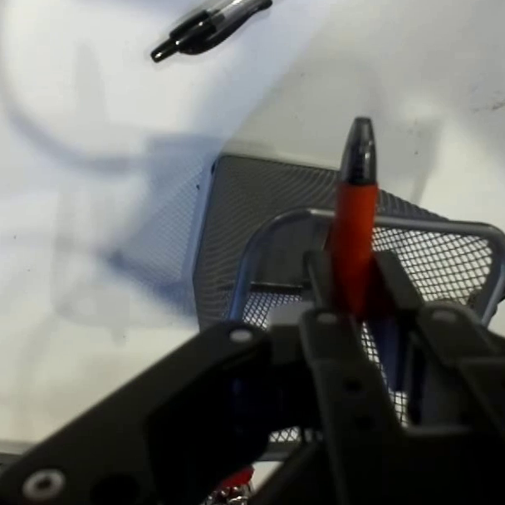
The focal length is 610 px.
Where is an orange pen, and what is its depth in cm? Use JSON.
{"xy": [354, 225], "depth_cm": 15.5}
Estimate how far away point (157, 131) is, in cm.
27.1
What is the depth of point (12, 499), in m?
0.081
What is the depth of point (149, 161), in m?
0.276
